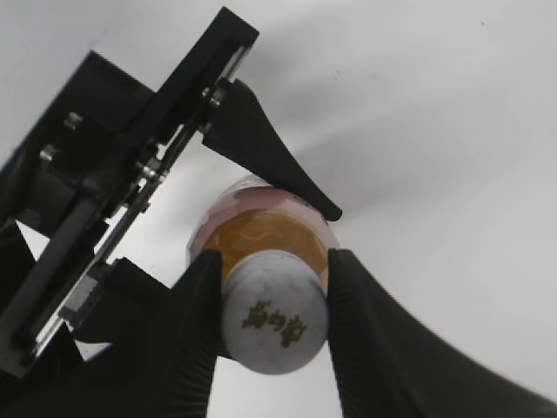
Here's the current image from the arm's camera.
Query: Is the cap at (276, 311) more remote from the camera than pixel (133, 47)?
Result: No.
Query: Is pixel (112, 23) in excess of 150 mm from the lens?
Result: Yes.
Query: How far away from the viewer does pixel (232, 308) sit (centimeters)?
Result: 10.8 cm or so.
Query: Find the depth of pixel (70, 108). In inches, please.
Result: I'd estimate 5.2 in.
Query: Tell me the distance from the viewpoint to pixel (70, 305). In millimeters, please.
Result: 159 mm from the camera.
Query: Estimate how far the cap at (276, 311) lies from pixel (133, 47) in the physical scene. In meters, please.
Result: Roughly 0.273 m in a straight line.
